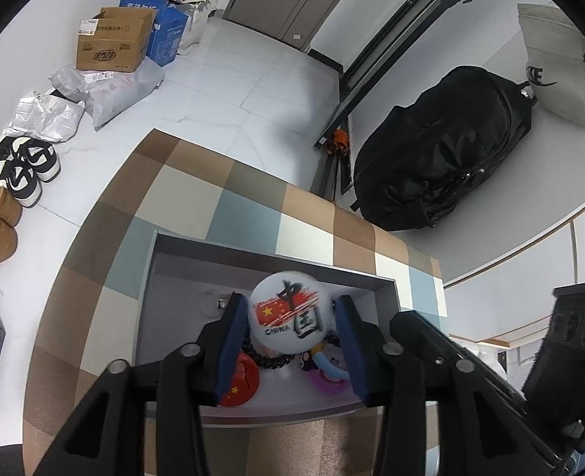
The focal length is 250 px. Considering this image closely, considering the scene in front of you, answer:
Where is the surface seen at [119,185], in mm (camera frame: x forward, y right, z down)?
(175, -147, -45)

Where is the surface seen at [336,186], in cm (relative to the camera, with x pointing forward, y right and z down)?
(97.8, 17.5, -20.4)

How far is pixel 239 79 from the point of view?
3.619 ft

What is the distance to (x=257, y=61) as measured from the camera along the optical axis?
1303 millimetres

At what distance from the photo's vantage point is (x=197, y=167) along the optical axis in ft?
0.739

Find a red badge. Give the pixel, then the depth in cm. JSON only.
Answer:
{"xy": [241, 383], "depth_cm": 15.1}

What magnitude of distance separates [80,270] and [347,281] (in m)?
0.203

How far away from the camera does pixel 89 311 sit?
12.4 cm

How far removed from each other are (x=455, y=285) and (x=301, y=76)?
1.613m

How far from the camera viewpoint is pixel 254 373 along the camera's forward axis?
6.22 inches

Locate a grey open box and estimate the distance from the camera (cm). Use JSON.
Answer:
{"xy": [160, 256], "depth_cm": 14.1}

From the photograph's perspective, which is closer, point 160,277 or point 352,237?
point 160,277

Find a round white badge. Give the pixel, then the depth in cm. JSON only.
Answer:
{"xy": [288, 314], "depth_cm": 11.6}

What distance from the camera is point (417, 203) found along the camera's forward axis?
1.471ft

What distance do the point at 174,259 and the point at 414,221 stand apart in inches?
18.09

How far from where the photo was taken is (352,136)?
114.1cm

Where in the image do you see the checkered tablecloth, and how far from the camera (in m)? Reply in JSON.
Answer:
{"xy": [250, 191], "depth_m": 0.244}

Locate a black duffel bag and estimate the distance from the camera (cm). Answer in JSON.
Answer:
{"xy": [445, 146], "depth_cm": 36.3}

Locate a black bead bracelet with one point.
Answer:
[274, 361]

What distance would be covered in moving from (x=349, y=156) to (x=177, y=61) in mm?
1000

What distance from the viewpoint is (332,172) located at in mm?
1010

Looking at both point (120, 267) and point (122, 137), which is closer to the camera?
point (120, 267)

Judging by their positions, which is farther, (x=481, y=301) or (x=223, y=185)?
(x=481, y=301)
